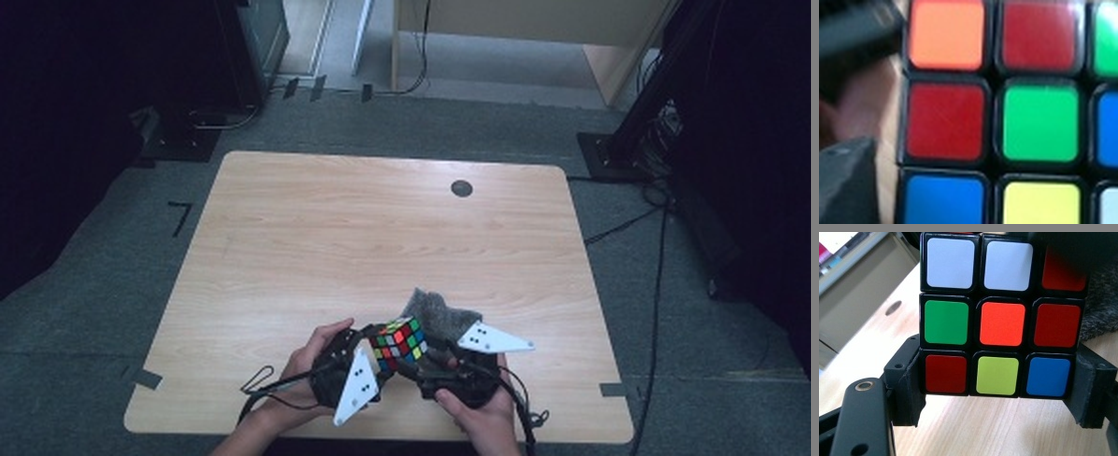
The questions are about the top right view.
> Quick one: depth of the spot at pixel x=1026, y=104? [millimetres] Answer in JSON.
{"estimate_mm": 113}
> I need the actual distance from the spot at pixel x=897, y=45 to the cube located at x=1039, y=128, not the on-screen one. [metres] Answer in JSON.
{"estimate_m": 0.064}
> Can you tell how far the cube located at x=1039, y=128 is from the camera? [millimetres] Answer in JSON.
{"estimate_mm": 112}
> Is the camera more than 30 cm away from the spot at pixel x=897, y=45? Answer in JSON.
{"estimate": false}
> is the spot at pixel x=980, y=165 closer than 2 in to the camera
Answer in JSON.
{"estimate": false}
